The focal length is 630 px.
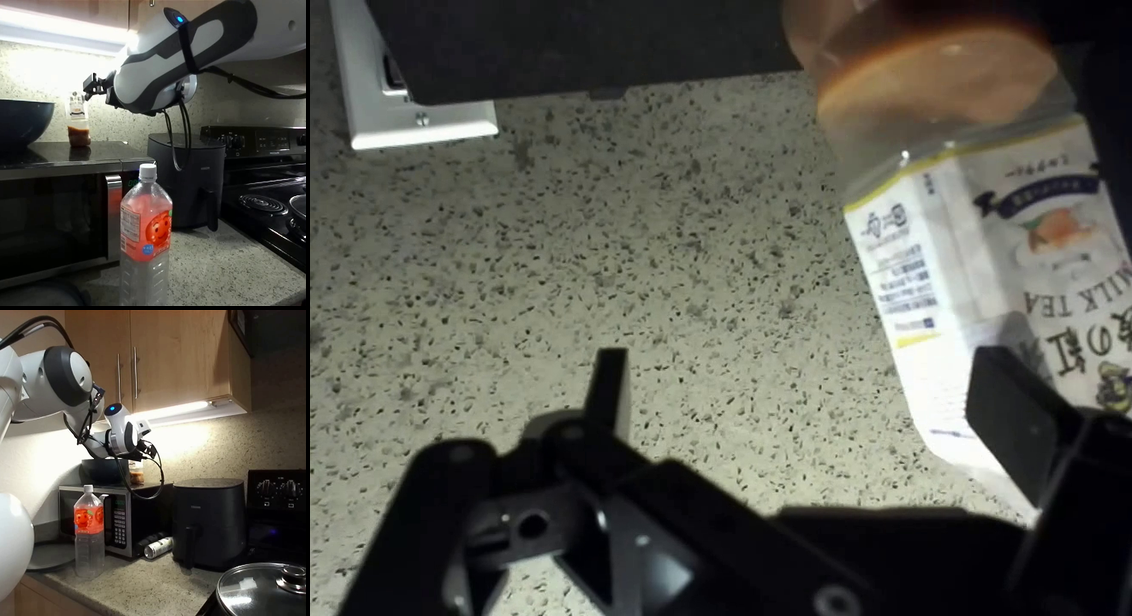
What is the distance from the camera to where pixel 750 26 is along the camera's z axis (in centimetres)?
24.6

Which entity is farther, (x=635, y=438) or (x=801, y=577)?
(x=635, y=438)

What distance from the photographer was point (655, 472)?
0.095 metres

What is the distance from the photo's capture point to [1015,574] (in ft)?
0.248

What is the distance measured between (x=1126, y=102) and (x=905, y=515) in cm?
19.0

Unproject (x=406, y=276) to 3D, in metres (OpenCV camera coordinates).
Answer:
(-0.153, -0.015, 0.297)

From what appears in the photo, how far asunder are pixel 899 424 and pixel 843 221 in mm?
117

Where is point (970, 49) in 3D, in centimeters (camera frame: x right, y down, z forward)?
(6.8, -7.1, 17.6)

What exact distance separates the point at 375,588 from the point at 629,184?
0.906ft

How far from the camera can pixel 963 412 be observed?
18.1cm

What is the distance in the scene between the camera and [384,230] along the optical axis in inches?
11.75

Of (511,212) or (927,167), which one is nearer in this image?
(927,167)

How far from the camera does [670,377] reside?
12.59 inches

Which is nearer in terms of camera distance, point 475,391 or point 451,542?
point 451,542

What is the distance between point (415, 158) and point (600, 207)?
9.5 cm

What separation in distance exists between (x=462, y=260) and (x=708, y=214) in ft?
0.423

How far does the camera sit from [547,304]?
31.1cm

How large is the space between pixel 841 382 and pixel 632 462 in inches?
10.10

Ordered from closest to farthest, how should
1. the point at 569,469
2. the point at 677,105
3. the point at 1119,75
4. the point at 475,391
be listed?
the point at 569,469, the point at 1119,75, the point at 475,391, the point at 677,105

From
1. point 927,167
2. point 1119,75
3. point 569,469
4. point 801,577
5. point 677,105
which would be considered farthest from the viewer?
point 677,105

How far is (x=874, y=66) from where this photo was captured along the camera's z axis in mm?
184

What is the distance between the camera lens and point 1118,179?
213mm

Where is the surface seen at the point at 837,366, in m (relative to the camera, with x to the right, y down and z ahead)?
(0.062, 0.031, 0.344)
